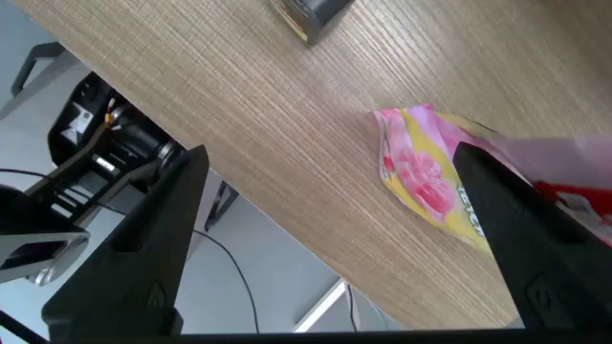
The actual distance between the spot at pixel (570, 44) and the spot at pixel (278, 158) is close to 26.2 cm.
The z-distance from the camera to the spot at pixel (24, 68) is 91.6 cm.
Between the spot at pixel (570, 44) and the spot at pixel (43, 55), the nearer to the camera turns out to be the spot at pixel (570, 44).
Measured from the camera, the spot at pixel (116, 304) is 6.1 cm away.
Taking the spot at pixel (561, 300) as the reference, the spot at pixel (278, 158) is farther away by 20.5 cm.
